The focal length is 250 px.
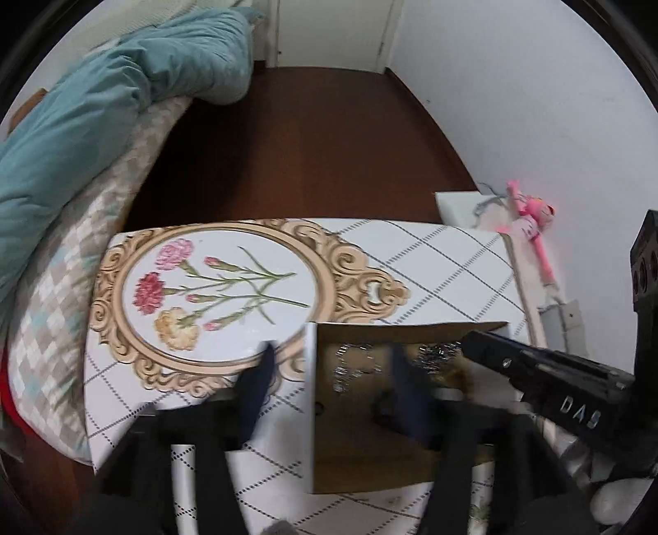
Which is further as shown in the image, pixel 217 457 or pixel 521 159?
pixel 521 159

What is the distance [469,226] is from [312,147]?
723 mm

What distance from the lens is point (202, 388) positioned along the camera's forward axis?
0.639 ft

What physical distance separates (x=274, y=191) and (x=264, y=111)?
622mm

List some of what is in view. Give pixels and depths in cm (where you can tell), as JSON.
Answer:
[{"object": "silver chain", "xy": [350, 366]}, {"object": "floral medallion", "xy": [214, 288], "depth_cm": 23.5}]

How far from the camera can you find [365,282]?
0.258 meters

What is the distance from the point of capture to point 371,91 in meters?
1.325

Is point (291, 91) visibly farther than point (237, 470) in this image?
Yes

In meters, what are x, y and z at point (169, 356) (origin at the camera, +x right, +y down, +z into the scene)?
(-0.156, 0.074, 0.201)

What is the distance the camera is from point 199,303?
0.744ft

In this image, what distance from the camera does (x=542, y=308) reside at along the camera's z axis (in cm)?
57.7

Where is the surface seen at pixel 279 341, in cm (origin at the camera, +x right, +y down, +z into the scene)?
(-4.7, 5.6, 22.4)

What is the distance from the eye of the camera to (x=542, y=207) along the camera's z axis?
527 millimetres

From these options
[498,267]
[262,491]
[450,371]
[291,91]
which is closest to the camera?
[262,491]

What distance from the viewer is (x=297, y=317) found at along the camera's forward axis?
0.235 meters

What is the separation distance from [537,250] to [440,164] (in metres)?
0.685

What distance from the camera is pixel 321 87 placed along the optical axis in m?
1.264

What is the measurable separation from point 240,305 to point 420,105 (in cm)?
156.5
